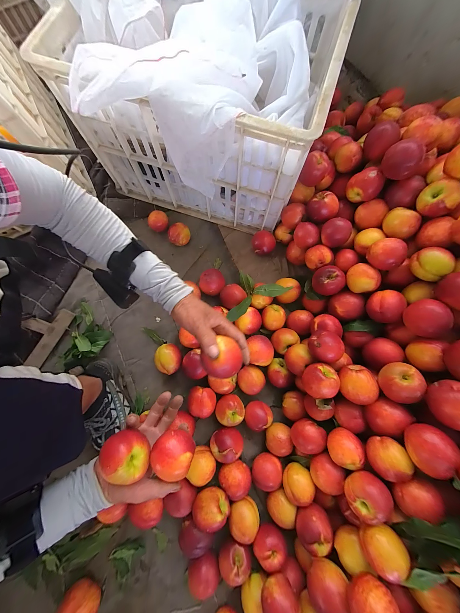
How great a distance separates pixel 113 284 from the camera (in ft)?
1.06

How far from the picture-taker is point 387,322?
41.5 cm

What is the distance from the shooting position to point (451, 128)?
1.476 feet

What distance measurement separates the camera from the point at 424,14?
0.60m

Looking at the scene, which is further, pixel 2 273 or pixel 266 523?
pixel 266 523

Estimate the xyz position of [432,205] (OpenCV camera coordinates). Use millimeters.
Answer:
(367, -184, 380)

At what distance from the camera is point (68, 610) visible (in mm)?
361

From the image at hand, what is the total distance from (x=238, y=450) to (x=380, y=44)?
4.249 ft

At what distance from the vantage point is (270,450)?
1.424ft

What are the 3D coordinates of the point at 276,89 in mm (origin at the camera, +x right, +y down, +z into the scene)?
(85, -394, 380)

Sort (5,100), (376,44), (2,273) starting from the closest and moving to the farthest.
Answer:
1. (2,273)
2. (5,100)
3. (376,44)

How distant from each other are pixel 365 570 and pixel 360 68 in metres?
1.38

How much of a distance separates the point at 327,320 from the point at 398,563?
36.2 centimetres

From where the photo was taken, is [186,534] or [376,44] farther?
[376,44]

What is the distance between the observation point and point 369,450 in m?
0.34

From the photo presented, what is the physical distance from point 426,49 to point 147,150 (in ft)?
2.96

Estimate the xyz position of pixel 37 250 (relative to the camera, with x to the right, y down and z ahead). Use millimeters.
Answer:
(-501, -146, 546)

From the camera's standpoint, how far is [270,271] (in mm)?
586

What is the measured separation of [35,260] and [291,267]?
68.6cm

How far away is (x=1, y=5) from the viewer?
60.1cm

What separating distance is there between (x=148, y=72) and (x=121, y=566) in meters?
0.86

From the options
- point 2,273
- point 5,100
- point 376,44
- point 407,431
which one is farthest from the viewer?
point 376,44

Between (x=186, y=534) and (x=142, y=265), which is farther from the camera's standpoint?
(x=186, y=534)
